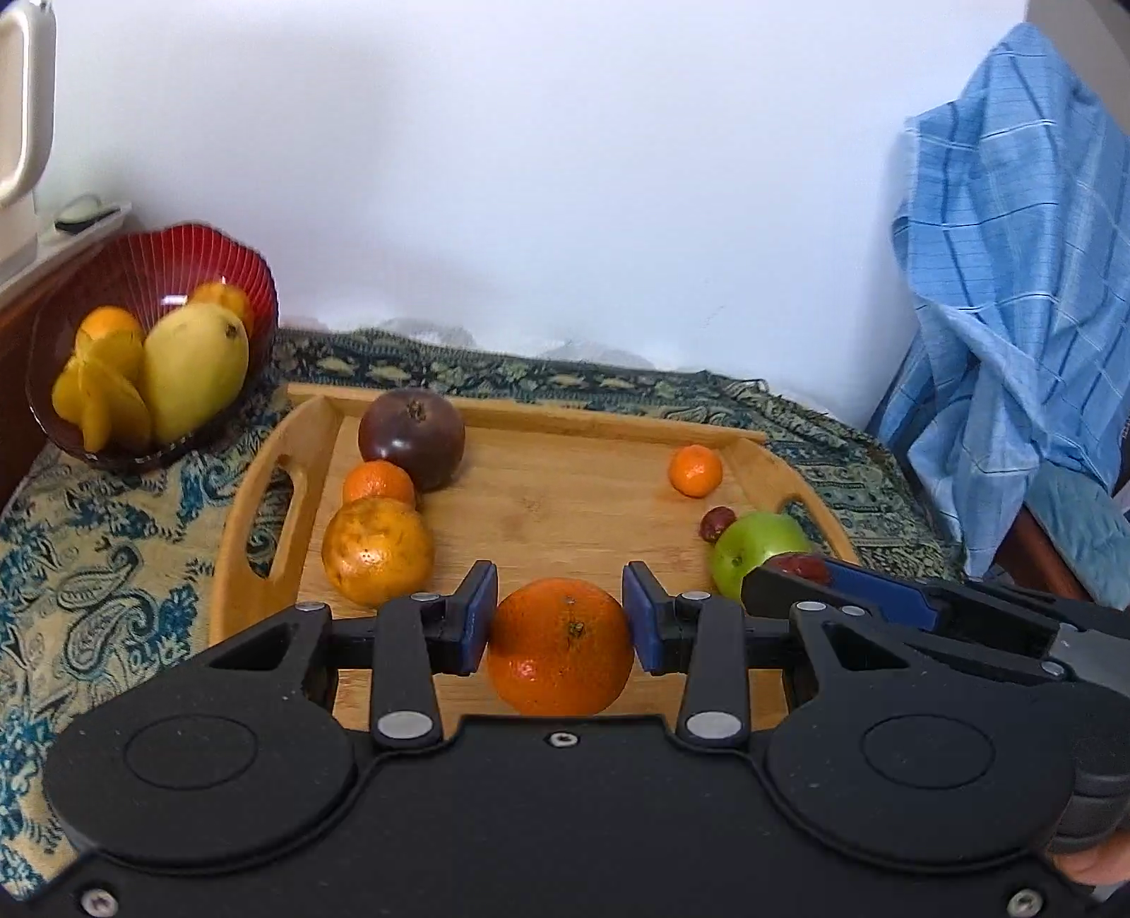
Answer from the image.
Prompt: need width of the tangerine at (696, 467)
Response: Approx. 0.038 m.

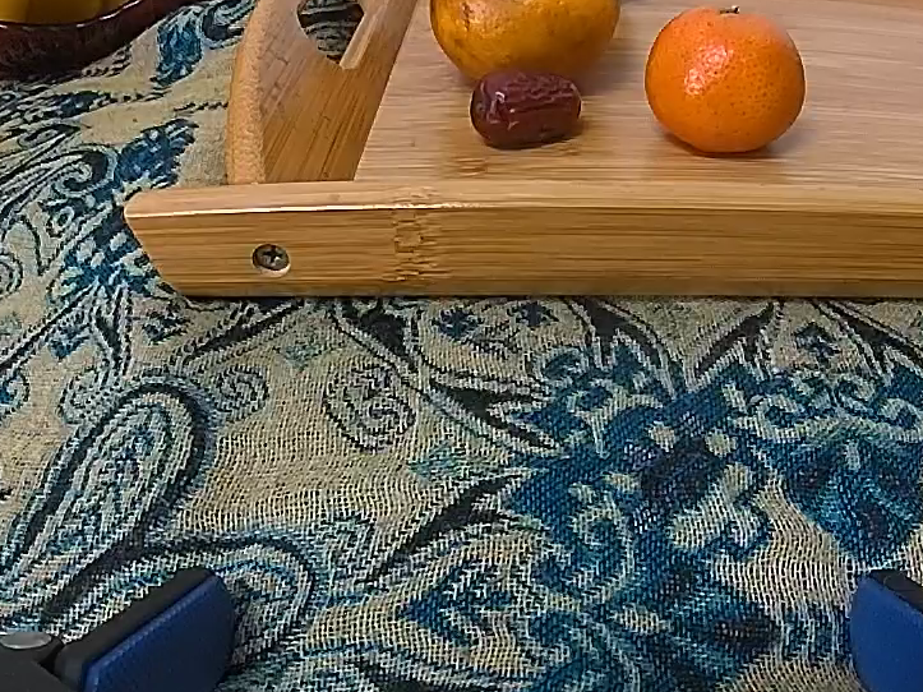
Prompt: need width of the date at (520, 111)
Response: Approx. 0.021 m.

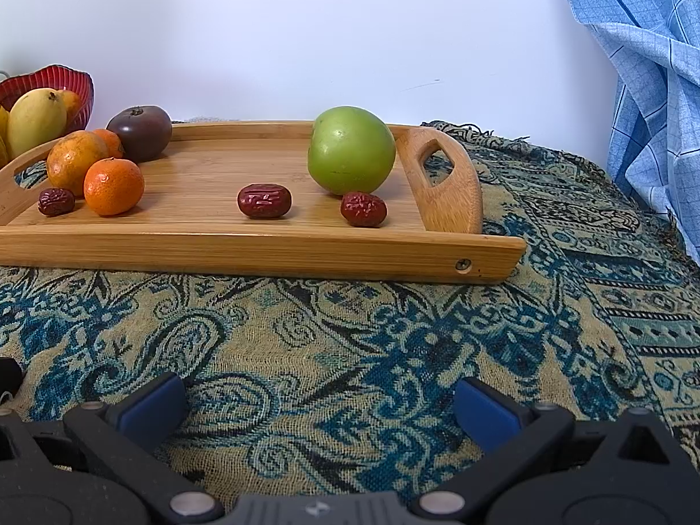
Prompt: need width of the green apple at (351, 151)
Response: Approx. 0.053 m.

